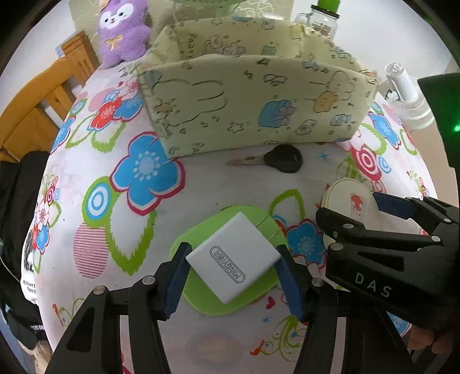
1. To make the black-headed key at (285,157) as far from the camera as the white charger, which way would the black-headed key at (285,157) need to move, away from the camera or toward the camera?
toward the camera
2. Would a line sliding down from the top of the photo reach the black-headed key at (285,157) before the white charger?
yes
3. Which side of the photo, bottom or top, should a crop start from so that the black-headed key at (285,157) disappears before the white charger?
top
